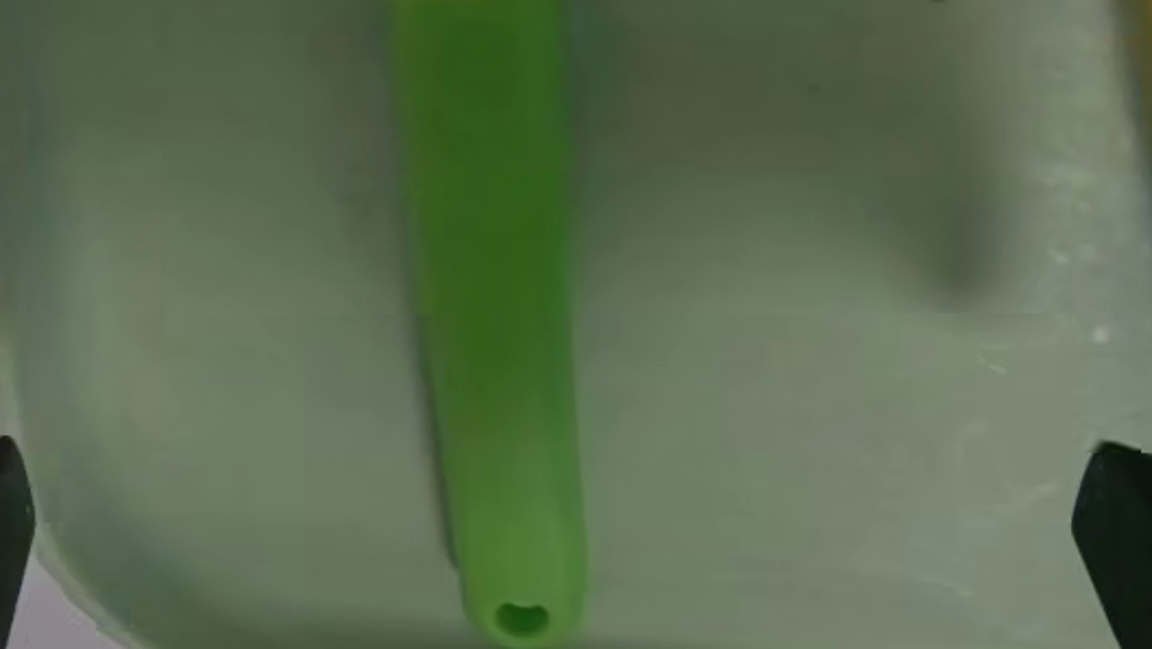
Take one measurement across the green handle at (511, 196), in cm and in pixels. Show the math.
Actual size ≈ 1.6 cm
Endpoints: (405, 206), (570, 191)
Size in pixels = √((570 − 405)² + (206 − 191)²) = 166 px
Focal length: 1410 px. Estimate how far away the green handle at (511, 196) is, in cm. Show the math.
Depth = focal length × actual size / size in pixels = 1410 × 1.6 / 166 = 13.6 cm
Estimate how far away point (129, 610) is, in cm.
16.9
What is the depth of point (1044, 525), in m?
0.159
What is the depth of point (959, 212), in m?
0.139
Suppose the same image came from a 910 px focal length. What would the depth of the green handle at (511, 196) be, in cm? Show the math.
Depth = focal length × actual size / size in pixels = 910 × 1.6 / 166 = 8.8 cm
